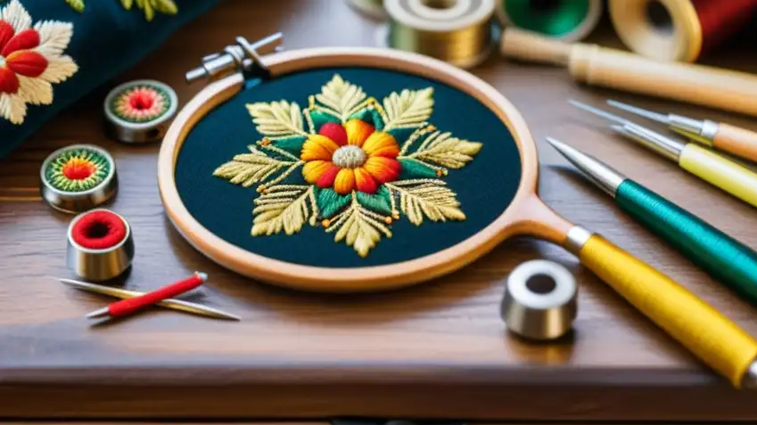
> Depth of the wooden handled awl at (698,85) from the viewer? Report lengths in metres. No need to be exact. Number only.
0.68
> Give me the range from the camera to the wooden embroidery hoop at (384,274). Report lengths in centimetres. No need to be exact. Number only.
60
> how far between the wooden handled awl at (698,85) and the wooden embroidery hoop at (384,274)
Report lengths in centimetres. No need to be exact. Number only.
16
